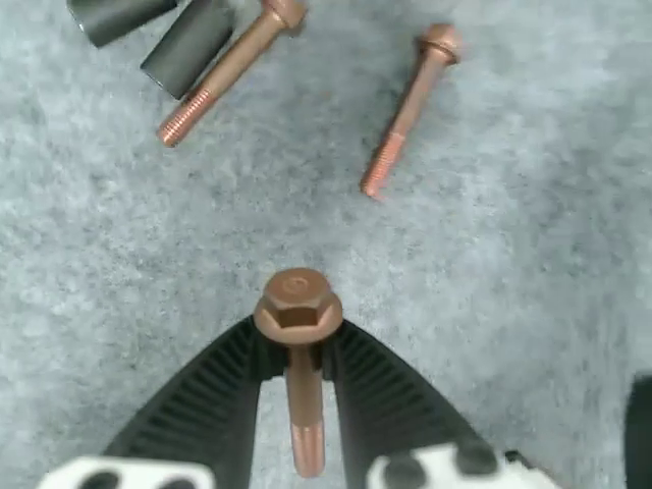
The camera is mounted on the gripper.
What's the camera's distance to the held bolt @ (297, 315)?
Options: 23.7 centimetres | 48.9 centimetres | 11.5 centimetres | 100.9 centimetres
11.5 centimetres
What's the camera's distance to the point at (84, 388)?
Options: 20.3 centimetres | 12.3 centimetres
20.3 centimetres
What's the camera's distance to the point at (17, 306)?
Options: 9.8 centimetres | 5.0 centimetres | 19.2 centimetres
19.2 centimetres
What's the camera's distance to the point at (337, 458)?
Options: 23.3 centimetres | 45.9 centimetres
23.3 centimetres
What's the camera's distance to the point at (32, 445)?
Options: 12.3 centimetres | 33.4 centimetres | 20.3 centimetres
20.3 centimetres
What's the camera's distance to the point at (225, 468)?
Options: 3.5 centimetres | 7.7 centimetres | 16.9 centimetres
7.7 centimetres
